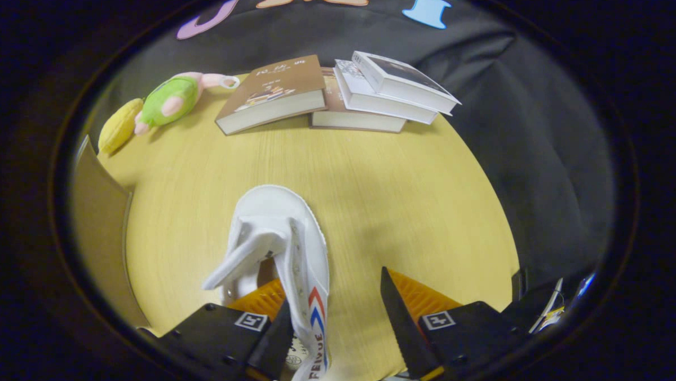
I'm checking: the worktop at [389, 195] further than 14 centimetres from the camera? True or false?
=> true
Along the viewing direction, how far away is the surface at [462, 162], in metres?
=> 0.332
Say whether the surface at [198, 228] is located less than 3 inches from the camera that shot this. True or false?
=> false
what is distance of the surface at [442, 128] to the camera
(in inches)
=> 15.0
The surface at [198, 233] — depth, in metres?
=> 0.165
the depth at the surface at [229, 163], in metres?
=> 0.224
